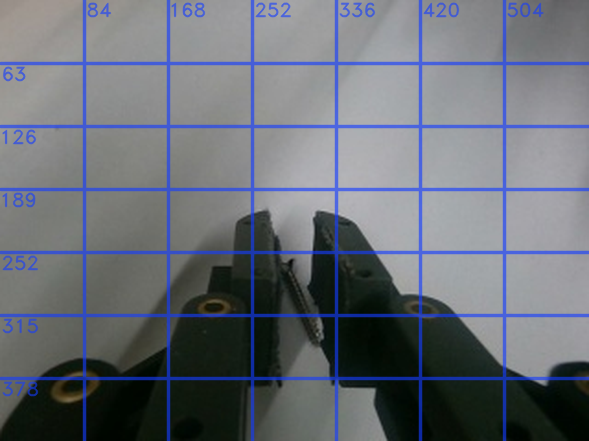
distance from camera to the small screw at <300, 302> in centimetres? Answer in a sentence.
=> The depth of the small screw at <300, 302> is 11.0 cm.
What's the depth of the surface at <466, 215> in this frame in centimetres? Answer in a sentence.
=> The surface at <466, 215> sits 13.5 cm from the camera.
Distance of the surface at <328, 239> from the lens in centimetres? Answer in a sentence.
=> The camera sees the surface at <328, 239> at a depth of 8.7 cm.
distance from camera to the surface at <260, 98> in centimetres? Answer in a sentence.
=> In camera coordinates, the surface at <260, 98> has a depth of 14.0 cm.
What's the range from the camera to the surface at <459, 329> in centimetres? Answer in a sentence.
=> The image puts the surface at <459, 329> at a depth of 6.7 cm.
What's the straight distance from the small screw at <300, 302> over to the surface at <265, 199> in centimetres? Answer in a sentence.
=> The distance of the small screw at <300, 302> from the surface at <265, 199> is about 3.4 cm.
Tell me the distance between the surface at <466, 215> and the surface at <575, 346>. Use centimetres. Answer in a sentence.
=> In the real scene, the surface at <466, 215> and the surface at <575, 346> are separated by 4.7 cm, point to point.
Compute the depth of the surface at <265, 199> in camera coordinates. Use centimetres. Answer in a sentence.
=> Along the camera's viewing axis, the surface at <265, 199> is 12.4 cm out.
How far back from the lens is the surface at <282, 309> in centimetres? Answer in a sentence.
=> The distance between the lens and the surface at <282, 309> is 11.0 cm.
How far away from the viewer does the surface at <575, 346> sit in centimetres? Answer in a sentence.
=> The image puts the surface at <575, 346> at a depth of 12.3 cm.
